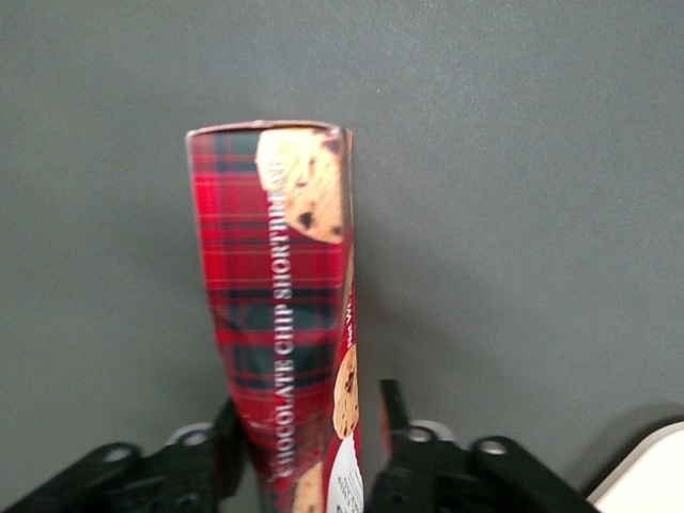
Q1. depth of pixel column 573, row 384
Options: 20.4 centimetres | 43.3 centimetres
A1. 20.4 centimetres

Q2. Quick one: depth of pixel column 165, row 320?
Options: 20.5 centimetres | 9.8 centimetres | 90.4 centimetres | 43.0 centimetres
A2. 20.5 centimetres

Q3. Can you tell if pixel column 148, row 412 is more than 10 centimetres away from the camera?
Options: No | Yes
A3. Yes

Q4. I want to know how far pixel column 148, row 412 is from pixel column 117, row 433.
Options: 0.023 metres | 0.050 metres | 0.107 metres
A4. 0.023 metres

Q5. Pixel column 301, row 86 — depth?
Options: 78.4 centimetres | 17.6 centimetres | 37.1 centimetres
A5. 17.6 centimetres

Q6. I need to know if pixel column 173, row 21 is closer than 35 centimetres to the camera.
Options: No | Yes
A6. Yes

